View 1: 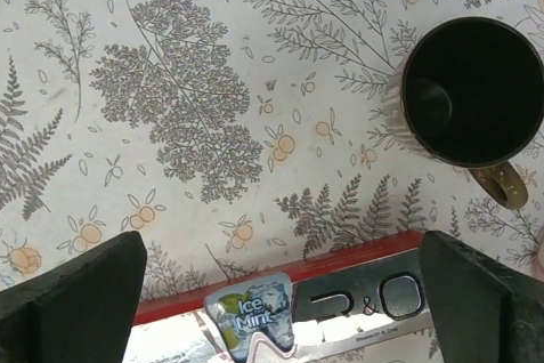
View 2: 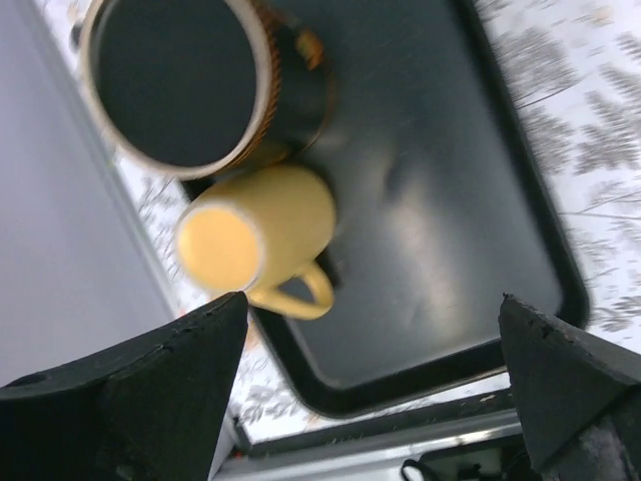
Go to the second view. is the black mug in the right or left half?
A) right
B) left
B

